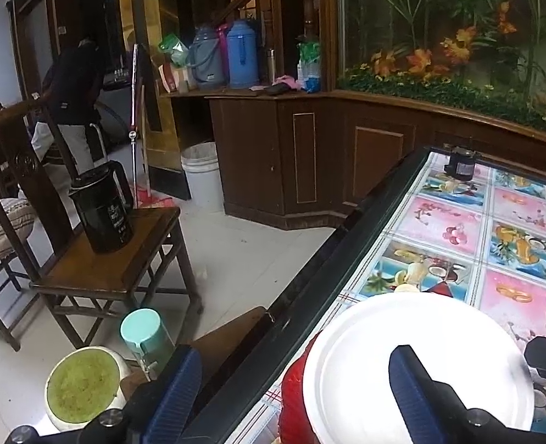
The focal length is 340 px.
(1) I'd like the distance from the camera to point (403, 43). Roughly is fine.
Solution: Close to 1.20 m.
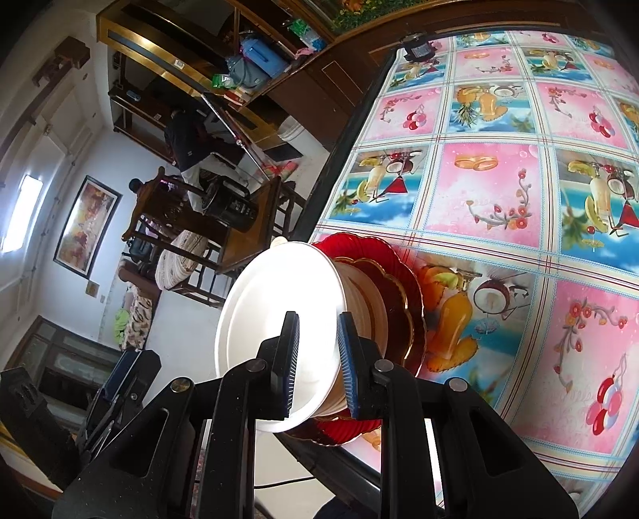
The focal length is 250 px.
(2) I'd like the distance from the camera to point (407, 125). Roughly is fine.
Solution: Close to 0.30 m.
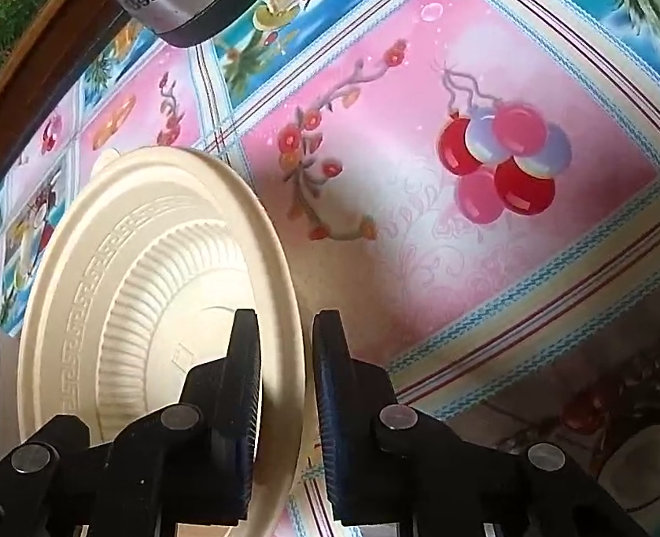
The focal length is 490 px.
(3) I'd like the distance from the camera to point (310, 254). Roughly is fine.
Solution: Close to 0.17 m.
